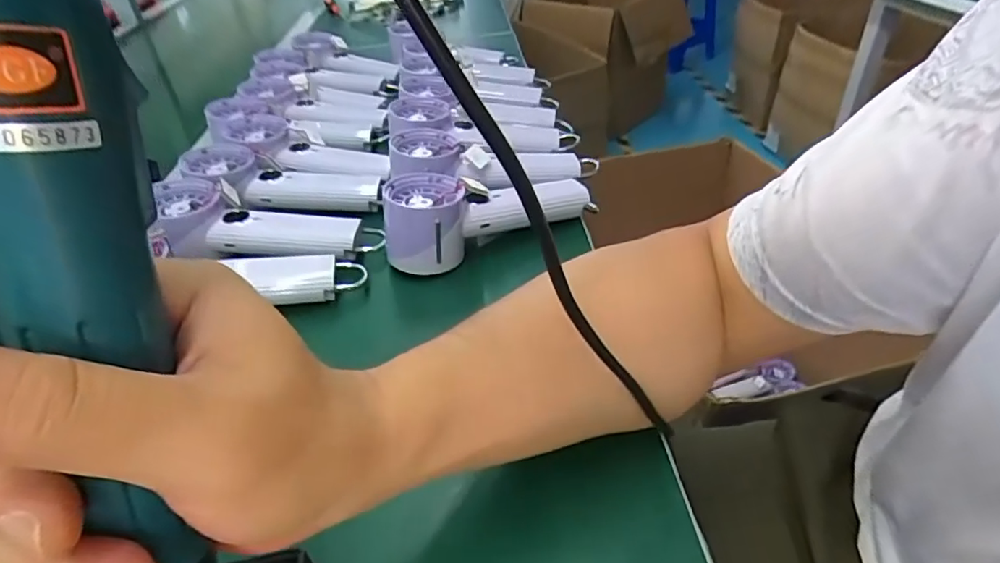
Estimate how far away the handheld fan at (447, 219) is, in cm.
46.9
